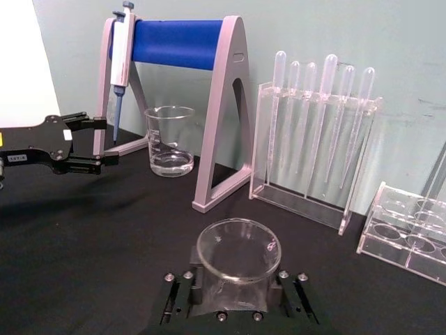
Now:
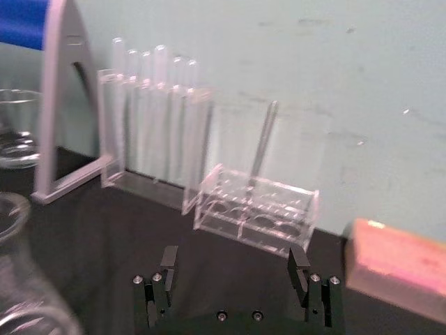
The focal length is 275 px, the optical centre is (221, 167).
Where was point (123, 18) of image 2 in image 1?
[279, 31]
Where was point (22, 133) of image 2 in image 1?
[171, 145]
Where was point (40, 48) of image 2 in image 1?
[211, 68]
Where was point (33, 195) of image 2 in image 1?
[193, 203]
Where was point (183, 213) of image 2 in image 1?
[340, 233]
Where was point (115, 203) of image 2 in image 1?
[265, 217]
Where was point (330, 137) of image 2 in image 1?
out of view
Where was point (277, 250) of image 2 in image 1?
out of view
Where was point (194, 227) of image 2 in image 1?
[357, 251]
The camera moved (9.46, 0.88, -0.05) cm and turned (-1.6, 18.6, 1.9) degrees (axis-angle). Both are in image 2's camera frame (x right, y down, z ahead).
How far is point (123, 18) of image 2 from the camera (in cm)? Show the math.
In image 1: (279, 31)
Lens distortion: small
Corrected for the turn = (279, 31) rotated by (1.6, -18.6, -1.9) degrees = (184, 23)
Parallax in x = 184 − 123 = 61 px
Pixels from centre = 184 − 221 = -37 px
Depth = (focal length × move right − pixels from centre × move ahead) ÷ parallax = (275 × 9.46 − (-37) × (-0.05)) ÷ 61 = (2601.5 − 1.85) ÷ 61 = 2599.65 ÷ 61 = 42.6 cm
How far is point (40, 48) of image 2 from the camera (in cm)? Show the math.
In image 1: (211, 68)
Lens distortion: small
Corrected for the turn = (211, 68) rotated by (1.6, -18.6, -1.9) degrees = (113, 54)
Parallax in x = 113 − 40 = 73 px
Pixels from centre = 113 − 221 = -108 px
Depth = (focal length × move right − pixels from centre × move ahead) ÷ parallax = (275 × 9.46 − (-108) × (-0.05)) ÷ 73 = (2601.5 − 5.4) ÷ 73 = 2596.1 ÷ 73 = 35.6 cm
